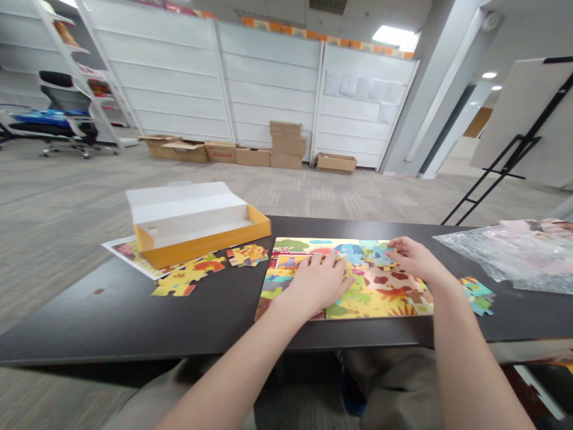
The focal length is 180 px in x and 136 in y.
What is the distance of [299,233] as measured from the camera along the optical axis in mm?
1448

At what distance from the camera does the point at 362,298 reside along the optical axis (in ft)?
0.968

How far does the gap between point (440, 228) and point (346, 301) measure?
115.7cm

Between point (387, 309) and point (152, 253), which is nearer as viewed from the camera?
point (387, 309)

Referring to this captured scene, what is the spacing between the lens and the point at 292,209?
170.3 centimetres

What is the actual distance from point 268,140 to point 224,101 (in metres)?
0.709

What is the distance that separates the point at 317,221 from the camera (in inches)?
59.22

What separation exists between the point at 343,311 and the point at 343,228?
1.175 m

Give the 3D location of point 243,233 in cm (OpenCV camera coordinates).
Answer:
(-9.2, 5.4, 44.5)

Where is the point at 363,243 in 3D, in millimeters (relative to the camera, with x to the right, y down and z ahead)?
(194, 95, 441)

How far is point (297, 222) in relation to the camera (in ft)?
4.850

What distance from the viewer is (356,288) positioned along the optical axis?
315mm

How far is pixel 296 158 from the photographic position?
267.9 cm

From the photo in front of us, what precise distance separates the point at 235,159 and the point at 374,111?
82.34 inches

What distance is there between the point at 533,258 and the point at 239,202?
77.8 cm

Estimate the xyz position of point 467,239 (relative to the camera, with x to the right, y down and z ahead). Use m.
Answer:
(0.497, 0.090, 0.411)

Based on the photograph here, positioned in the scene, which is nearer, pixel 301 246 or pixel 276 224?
pixel 301 246

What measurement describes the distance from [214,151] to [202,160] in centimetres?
23.6

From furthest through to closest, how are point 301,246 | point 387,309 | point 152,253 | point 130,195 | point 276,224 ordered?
point 276,224 > point 130,195 > point 301,246 > point 152,253 > point 387,309

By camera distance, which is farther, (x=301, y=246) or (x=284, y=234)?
(x=284, y=234)

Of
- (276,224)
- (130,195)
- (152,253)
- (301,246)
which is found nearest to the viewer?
(152,253)

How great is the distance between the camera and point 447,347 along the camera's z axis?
7.70 inches

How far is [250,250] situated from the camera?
424 mm
